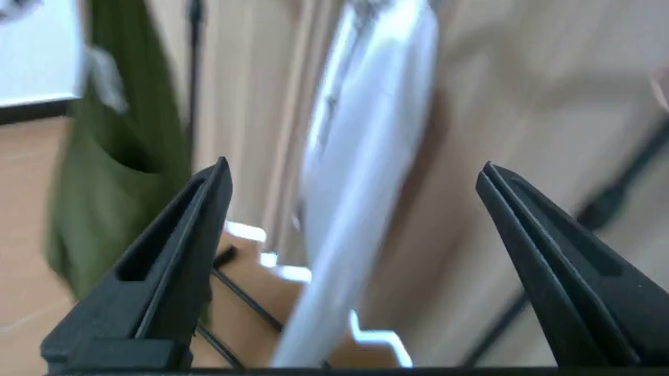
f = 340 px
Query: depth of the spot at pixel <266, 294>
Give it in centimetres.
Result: 102.6 centimetres
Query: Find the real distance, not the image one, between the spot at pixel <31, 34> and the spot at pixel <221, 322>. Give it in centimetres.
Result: 141.2 centimetres
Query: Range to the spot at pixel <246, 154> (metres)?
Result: 0.935 metres
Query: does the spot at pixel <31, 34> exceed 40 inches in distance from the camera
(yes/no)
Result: yes
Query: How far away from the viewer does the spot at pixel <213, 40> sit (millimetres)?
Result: 841 millimetres
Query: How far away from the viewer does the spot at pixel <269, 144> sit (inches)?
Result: 37.3 inches
